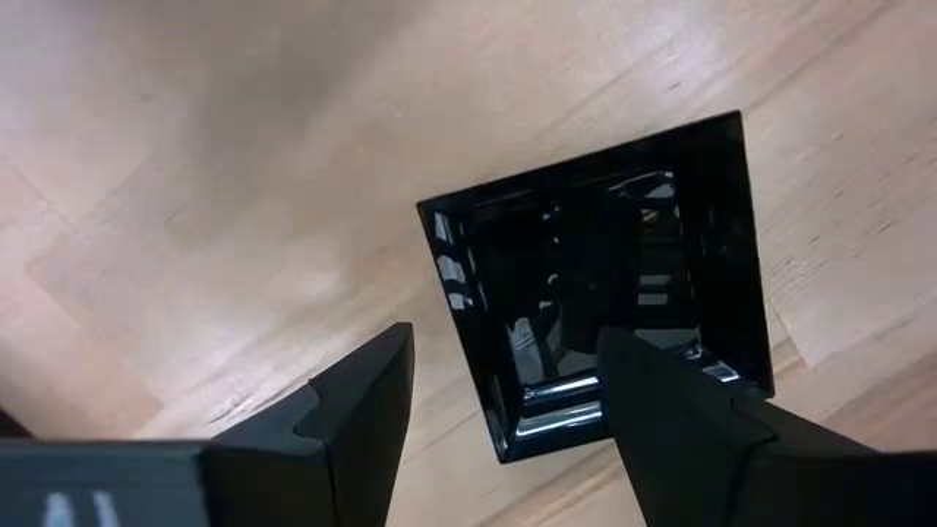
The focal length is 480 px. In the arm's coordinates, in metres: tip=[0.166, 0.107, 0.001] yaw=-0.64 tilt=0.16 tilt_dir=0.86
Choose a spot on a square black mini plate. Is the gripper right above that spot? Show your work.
Square black mini plate: at (600, 278)
Spot straight below the gripper: (513, 343)
Gap right in the picture ≈ 0.019 m
Gap up in the picture ≈ 0.016 m
Picture right, in the arm's axes = (cos(yaw), sin(yaw)) = (cos(-0.64), sin(-0.64)) = (0.802, -0.597)
Picture up, in the arm's axes = (-sin(yaw), cos(yaw)) = (0.597, 0.802)
Move = gap right × picture right + gap up × picture up = 0.019 × (0.802, -0.597) + 0.016 × (0.597, 0.802) = (0.025, 0.001) m
Goal = tip + move = (0.166, 0.107) + (0.025, 0.001) = (0.191, 0.108) m
Distance to move = √(0.025² + 0.001²) = 0.025 m
Lined up (within 0.02 m)? 0.025 ≥ 0.02, so no
